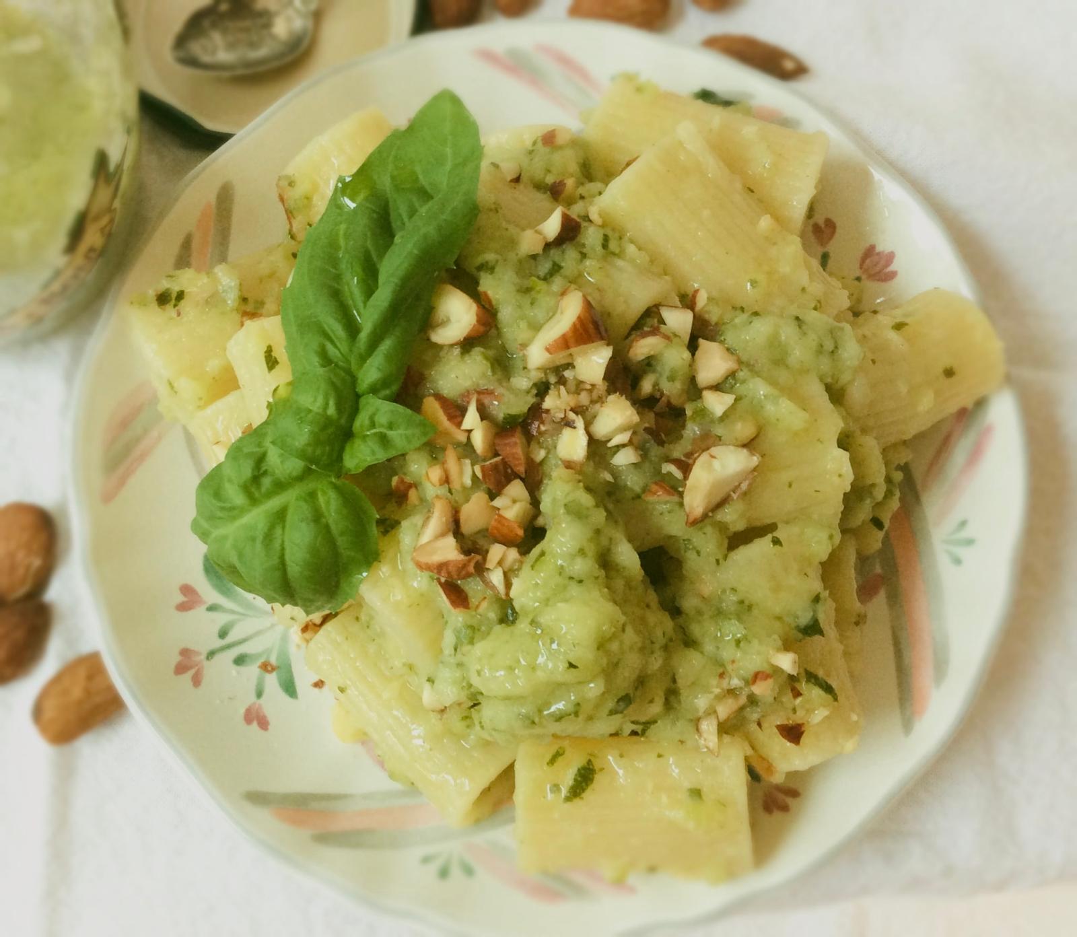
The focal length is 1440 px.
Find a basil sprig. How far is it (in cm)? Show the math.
Pixel: (342, 366)
Edges: (261, 595), (446, 91)
Size in pixels = √((446 − 261)² + (595 − 91)²) = 537 px
True size ≈ 10.0 cm
Distance = focal length × true size ÷ size in pixels = 1440 × 10.0 ÷ 537 = 26.8 cm
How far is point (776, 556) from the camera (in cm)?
27.1
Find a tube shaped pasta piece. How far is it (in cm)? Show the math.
Pixel: (633, 807)
Edges: (516, 800), (746, 813)
Size in pixels = √((746 − 516)² + (813 − 800)²) = 230 px
True size ≈ 4.5 cm
Distance = focal length × true size ÷ size in pixels = 1440 × 4.5 ÷ 230 = 28.2 cm
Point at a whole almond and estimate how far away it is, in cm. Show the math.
Pixel: (758, 55)
Edges: (707, 37), (806, 71)
Size in pixels = √((806 − 707)² + (71 − 37)²) = 105 px
True size ≈ 2.5 cm
Distance = focal length × true size ÷ size in pixels = 1440 × 2.5 ÷ 105 = 34.3 cm
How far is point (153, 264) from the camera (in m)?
0.317
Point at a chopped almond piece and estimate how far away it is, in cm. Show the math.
Pixel: (565, 332)
Edges: (530, 367), (592, 306)
Size in pixels = √((592 − 530)² + (367 − 306)²) = 87 px
True size ≈ 1.6 cm
Distance = focal length × true size ÷ size in pixels = 1440 × 1.6 ÷ 87 = 26.5 cm
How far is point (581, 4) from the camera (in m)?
0.359
